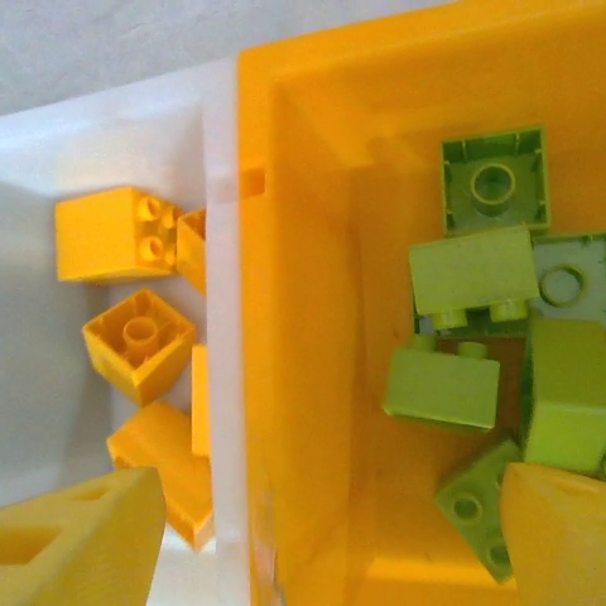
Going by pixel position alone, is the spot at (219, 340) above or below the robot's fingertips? In the image, the spot at (219, 340) is above the robot's fingertips.
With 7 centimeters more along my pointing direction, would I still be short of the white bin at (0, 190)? yes
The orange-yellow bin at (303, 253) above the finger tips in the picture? Yes.
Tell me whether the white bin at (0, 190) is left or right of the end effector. Should be left.
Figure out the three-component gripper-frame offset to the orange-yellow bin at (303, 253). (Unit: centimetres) Should be 0.7 centimeters left, 2.7 centimeters up and 5.6 centimeters forward.
